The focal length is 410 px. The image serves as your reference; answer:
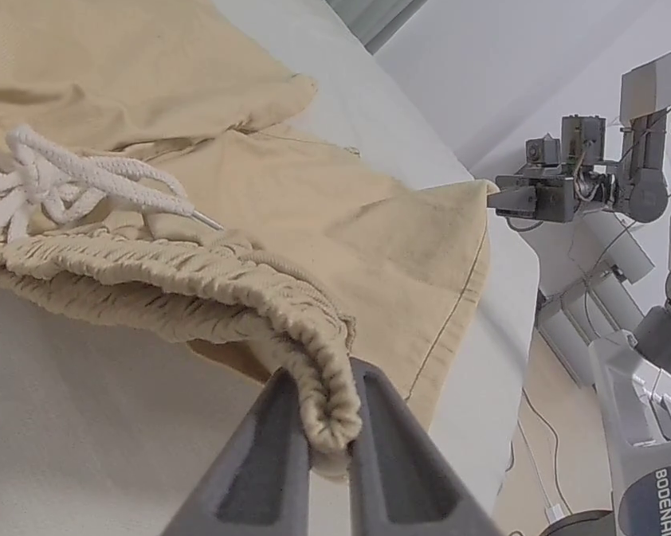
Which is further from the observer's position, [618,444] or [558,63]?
[558,63]

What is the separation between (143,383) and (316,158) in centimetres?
28.6

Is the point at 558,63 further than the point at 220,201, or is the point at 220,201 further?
the point at 558,63

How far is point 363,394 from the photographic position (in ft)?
0.276

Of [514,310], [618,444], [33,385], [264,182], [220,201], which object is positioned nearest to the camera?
[33,385]

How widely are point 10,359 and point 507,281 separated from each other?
773mm

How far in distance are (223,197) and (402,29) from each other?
2.283m

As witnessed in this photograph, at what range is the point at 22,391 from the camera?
0.441 ft

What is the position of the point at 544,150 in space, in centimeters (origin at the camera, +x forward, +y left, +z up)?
(44.6, -25.0, 12.8)

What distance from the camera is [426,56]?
6.862 ft

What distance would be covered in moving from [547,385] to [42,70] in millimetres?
2313

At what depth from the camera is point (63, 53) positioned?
0.189 m

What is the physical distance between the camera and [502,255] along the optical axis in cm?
86.5

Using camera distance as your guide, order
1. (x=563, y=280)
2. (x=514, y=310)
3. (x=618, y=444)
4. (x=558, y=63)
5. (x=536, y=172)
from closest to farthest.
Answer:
(x=618, y=444)
(x=536, y=172)
(x=514, y=310)
(x=558, y=63)
(x=563, y=280)

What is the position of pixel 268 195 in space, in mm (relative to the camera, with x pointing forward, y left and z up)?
(304, 51, 53)

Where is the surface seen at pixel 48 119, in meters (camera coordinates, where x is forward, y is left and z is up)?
(0.151, 0.129, 0.059)

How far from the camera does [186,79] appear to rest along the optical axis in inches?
11.73

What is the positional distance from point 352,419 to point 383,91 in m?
1.058

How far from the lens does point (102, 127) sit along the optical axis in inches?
6.98

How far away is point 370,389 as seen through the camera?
3.37 inches

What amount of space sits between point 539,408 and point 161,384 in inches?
75.69

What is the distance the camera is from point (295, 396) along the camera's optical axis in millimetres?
83

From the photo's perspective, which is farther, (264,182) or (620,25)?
(620,25)
